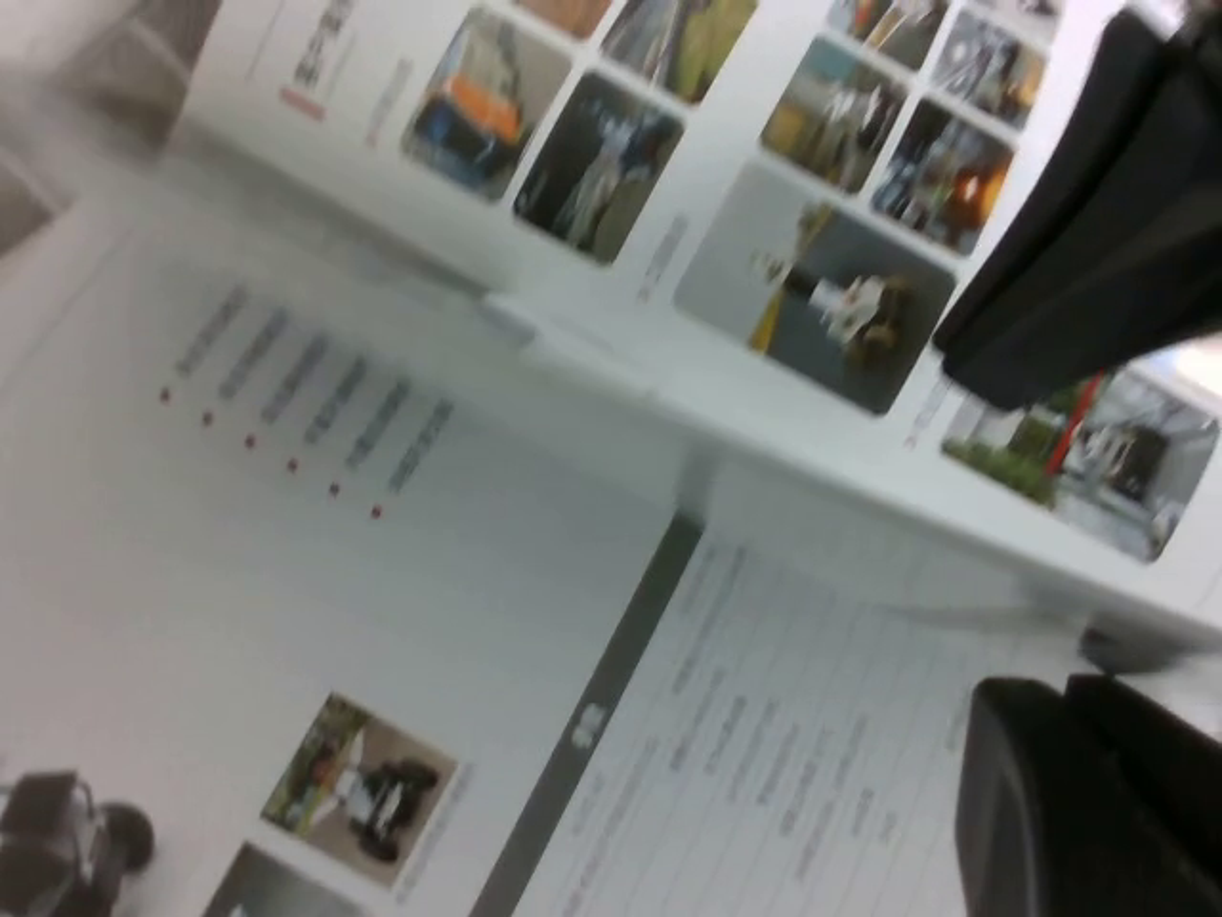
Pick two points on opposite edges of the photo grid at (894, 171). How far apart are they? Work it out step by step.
Real size: about 6.1 cm
Edges: (774, 108), (987, 221)
Apparent size = sqrt((987 - 774)^2 + (221 - 108)^2) = 241 px
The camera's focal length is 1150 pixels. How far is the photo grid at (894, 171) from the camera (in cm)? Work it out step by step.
Depth = focal length * real size / apparent size = 1150 * 6.1 / 241 = 29.1 cm
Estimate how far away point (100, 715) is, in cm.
23.8
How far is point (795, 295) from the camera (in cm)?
27.8
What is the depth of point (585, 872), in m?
0.24
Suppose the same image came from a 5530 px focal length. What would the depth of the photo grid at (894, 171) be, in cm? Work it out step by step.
Depth = focal length * real size / apparent size = 5530 * 6.1 / 241 = 140.0 cm
